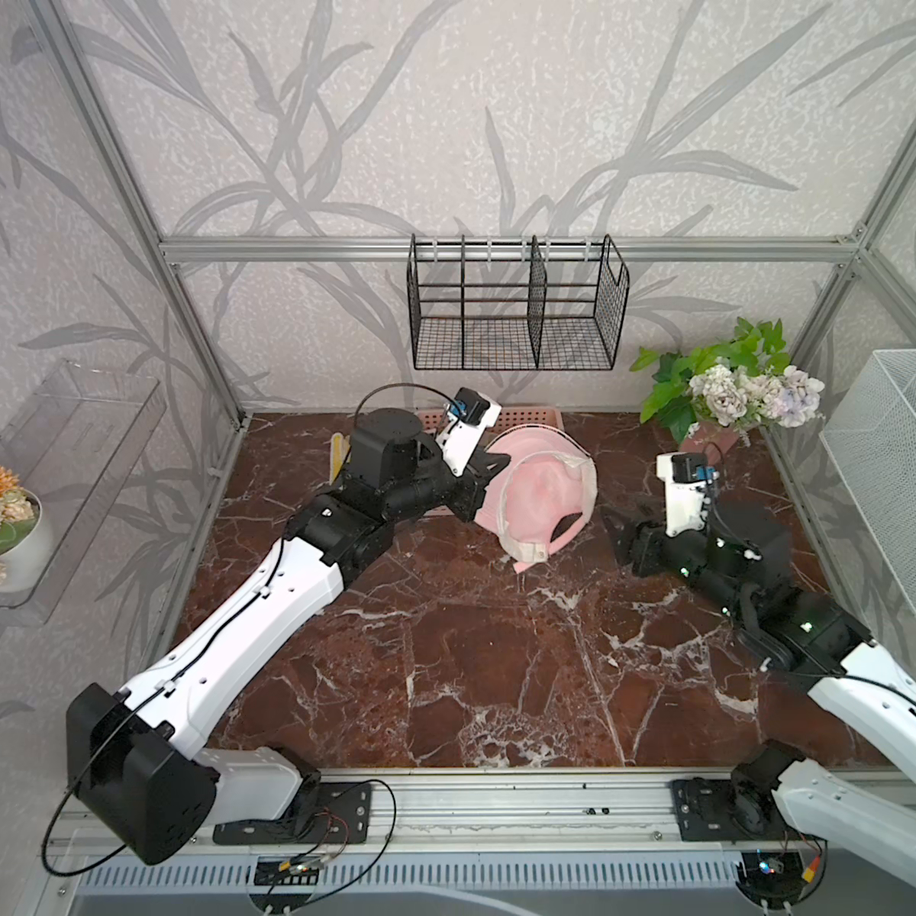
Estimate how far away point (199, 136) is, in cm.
83.8
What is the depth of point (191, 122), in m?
0.824
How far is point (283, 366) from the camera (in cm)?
118.2
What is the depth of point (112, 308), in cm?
87.8
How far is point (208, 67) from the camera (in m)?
0.776
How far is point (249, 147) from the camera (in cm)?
85.2
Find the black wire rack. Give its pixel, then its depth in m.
(476, 304), 1.075 m
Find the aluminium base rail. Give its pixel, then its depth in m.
(478, 808), 0.766 m
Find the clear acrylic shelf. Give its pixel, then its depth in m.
(76, 441), 0.753 m
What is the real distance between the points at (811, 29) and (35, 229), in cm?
105.3
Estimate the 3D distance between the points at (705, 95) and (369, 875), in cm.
115.3
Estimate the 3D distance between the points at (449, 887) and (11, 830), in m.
0.544
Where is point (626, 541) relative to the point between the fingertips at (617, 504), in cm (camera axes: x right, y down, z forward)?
-1.1, 3.5, -8.1
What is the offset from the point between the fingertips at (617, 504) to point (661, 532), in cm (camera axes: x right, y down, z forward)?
2.3, 2.2, -10.1
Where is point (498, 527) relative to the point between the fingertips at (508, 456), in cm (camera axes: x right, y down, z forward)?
-1.0, 9.9, 7.4
